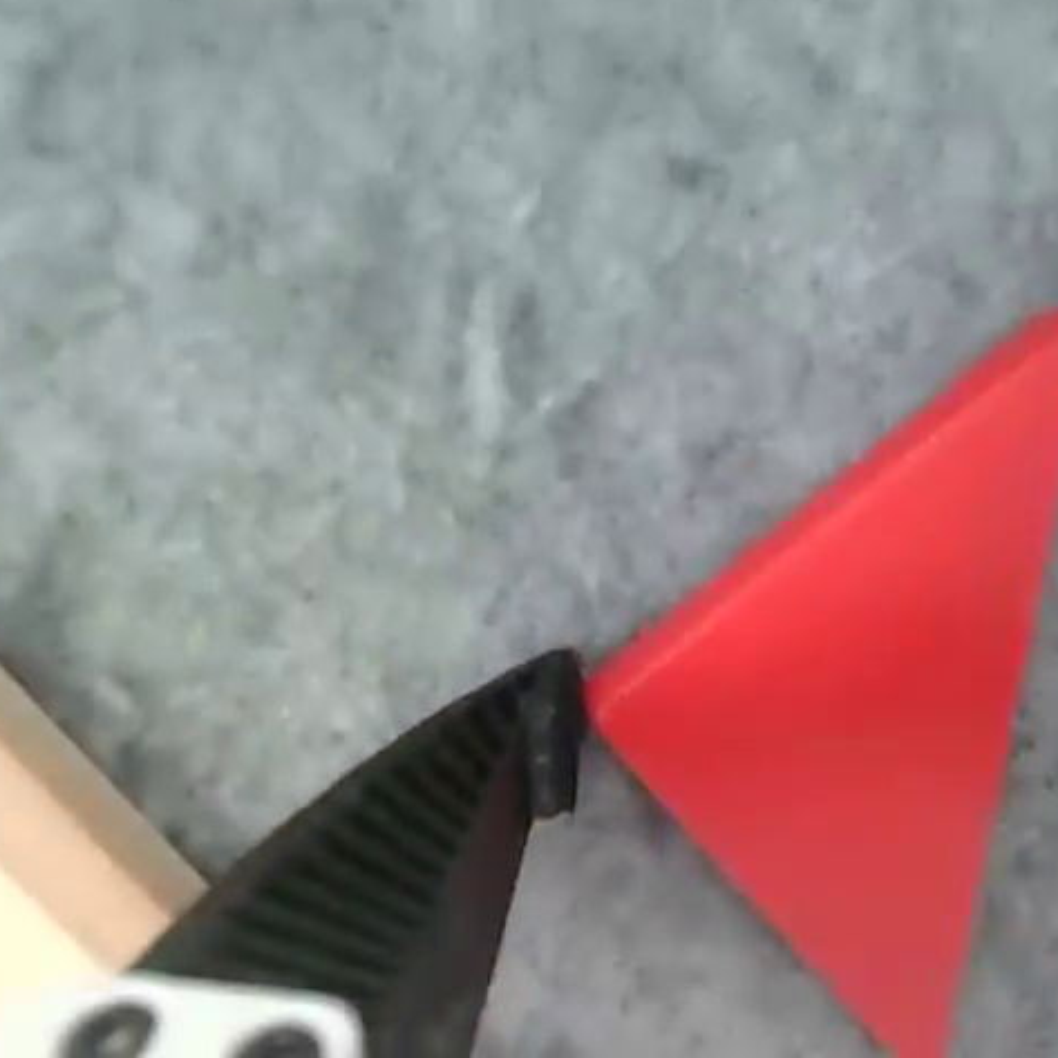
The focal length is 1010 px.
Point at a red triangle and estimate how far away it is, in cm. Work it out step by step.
Position in the image: (815, 712)
Opposite edges: (667, 616), (1017, 689)
Span in the image = sqrt((1017 - 667)**2 + (689 - 616)**2) = 358 px
True span ~ 4.0 cm
Depth = focal length * true span / span in the image = 1010 * 4.0 / 358 = 11.3 cm
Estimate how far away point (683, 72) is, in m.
0.102
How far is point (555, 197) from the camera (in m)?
0.104
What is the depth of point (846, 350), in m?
0.111
